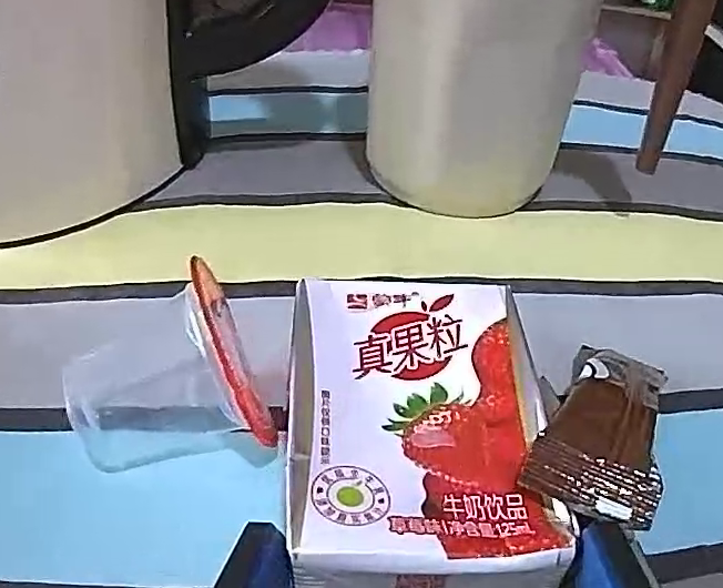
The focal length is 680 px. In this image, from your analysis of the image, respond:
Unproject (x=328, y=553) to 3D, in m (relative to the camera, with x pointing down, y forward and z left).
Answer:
(0.043, 0.108, 0.006)

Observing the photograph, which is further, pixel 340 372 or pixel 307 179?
pixel 307 179

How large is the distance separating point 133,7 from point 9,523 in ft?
0.548

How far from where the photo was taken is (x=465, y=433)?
0.127 meters

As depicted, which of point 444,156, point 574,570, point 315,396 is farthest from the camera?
point 444,156

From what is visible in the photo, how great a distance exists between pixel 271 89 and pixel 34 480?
0.236m

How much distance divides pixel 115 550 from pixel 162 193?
153 mm

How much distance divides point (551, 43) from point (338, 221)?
0.097m

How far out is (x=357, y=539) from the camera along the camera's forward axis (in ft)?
0.360

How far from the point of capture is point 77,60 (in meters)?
0.206

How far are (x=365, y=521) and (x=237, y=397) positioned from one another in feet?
0.137

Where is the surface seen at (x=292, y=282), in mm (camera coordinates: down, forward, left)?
(-4, 217, 22)

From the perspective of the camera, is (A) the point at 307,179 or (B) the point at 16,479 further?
(A) the point at 307,179

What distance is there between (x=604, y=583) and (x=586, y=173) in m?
0.222

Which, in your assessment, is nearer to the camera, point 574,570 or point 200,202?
point 574,570

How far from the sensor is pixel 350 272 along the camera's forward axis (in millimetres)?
222

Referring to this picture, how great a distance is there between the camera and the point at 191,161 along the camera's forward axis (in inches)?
10.71

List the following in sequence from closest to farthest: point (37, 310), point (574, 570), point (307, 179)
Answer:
point (574, 570)
point (37, 310)
point (307, 179)

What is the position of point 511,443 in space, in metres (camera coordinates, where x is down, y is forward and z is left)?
(0.028, 0.126, -0.029)

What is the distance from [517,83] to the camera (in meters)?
0.216

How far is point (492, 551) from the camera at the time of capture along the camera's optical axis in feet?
0.357

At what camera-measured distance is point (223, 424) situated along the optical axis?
171 mm

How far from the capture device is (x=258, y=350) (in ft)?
0.632
